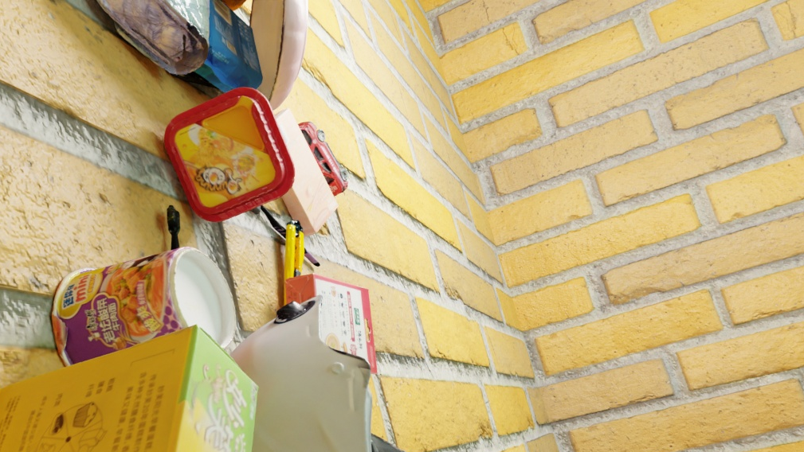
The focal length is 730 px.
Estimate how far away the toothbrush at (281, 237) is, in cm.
93.3
